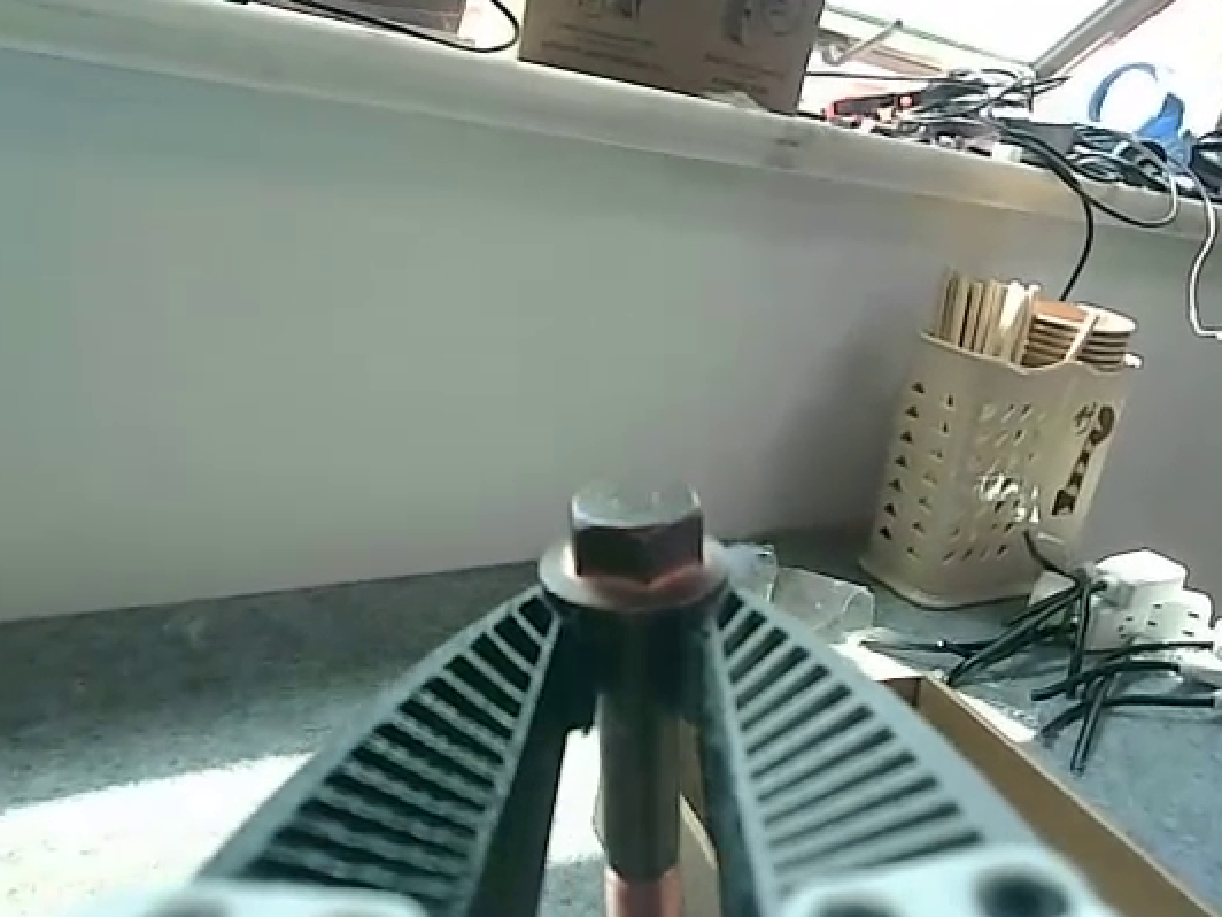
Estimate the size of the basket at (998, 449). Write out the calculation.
Physical size ≈ 15.4 cm
Edges: (964, 605), (1021, 366)
Apparent size = sqrt((1021 - 964)^2 + (605 - 366)^2) = 246 px
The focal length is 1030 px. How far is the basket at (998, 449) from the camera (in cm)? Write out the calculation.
Depth = focal length * physical size / apparent size = 1030 * 15.4 / 246 = 64.5 cm
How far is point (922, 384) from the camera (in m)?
0.63
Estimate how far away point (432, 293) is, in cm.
50.6
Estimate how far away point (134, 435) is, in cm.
45.4
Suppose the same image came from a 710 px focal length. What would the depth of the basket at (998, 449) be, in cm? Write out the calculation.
Depth = focal length * physical size / apparent size = 710 * 15.4 / 246 = 44.4 cm
